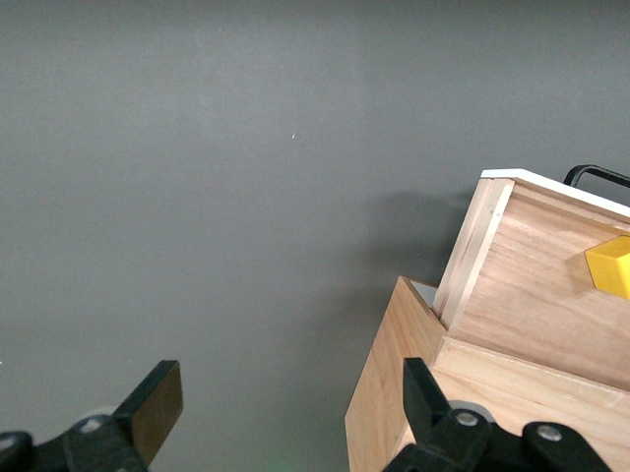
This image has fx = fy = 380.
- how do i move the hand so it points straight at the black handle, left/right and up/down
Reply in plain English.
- 28.0 cm right and 11.3 cm up, then it's aligned.
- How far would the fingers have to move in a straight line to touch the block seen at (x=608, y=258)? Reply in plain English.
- About 39.8 cm.
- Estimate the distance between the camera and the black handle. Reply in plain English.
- Estimated at 39.3 cm.
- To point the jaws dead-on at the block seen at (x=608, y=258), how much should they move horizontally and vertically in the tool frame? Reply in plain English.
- Aligning the claw with the block seen at (x=608, y=258) in the gripper's frame takes 31.7 cm right and 2.3 cm up.
